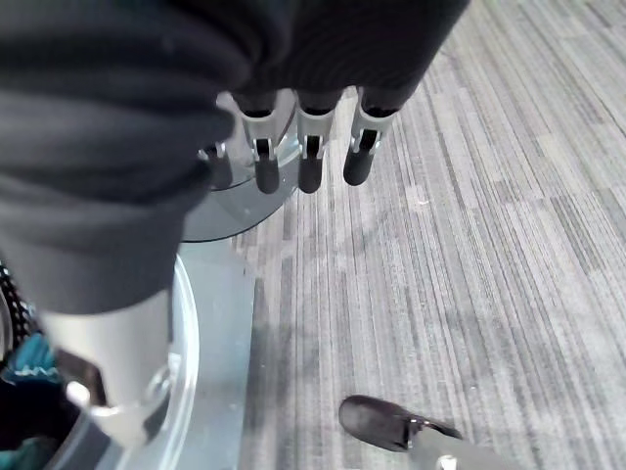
The estimated depth of pixel 104,422 from the camera is 9 cm.
In camera coordinates, pixel 172,267 has a depth of 8 cm.
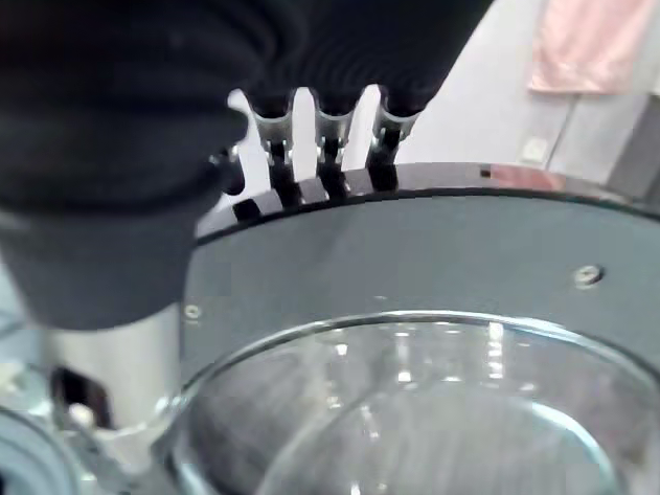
The estimated depth of pixel 445,375 from the camera is 20 cm.
In camera coordinates, pixel 507,335 has a depth of 17 cm.
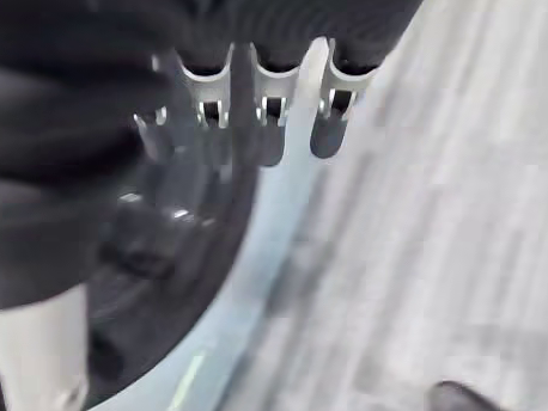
The estimated depth of pixel 218,11 from the camera is 7 cm.
In camera coordinates, pixel 401,301 has a depth of 64 cm.
